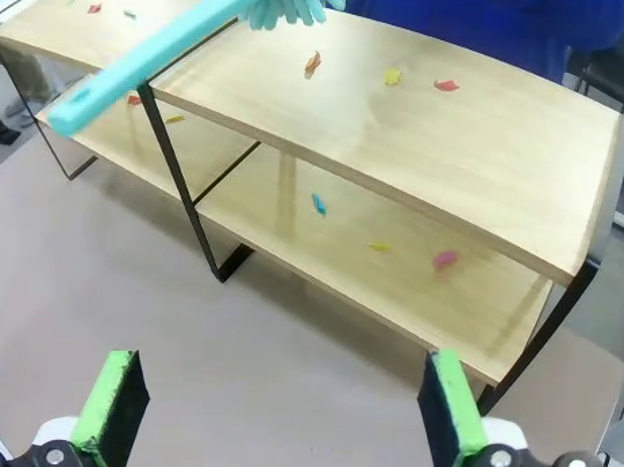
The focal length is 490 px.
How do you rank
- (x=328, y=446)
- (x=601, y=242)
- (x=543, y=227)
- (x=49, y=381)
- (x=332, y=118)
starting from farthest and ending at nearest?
1. (x=49, y=381)
2. (x=328, y=446)
3. (x=332, y=118)
4. (x=543, y=227)
5. (x=601, y=242)

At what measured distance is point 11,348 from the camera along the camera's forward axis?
641 mm

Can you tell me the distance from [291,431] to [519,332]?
292 millimetres

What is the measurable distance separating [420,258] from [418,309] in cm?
6.1

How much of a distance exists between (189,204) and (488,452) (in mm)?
512

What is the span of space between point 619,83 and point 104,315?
1757mm

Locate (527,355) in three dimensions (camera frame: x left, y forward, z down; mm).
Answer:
(-171, 351, 94)

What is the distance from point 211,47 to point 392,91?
196 mm

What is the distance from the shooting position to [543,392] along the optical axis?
55.7 centimetres

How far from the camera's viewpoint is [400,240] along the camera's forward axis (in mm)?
520

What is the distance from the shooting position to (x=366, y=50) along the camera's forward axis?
437 millimetres

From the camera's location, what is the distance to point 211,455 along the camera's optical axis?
1.778 ft

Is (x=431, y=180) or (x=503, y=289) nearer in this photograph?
(x=431, y=180)

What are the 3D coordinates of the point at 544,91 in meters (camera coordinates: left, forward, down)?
(-0.207, 0.386, -0.125)

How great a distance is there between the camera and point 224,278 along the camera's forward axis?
69.4 centimetres

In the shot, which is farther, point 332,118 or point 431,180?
point 332,118

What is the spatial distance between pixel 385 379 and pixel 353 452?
10.2 cm

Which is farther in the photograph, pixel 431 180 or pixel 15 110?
pixel 15 110

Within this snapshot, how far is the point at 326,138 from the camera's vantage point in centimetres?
36.5

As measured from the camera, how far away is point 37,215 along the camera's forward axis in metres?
0.808

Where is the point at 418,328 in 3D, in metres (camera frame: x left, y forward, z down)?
(-0.103, 0.458, 0.091)

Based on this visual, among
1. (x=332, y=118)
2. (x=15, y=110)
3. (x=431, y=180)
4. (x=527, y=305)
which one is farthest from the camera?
(x=15, y=110)

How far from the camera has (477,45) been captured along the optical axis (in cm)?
60.3
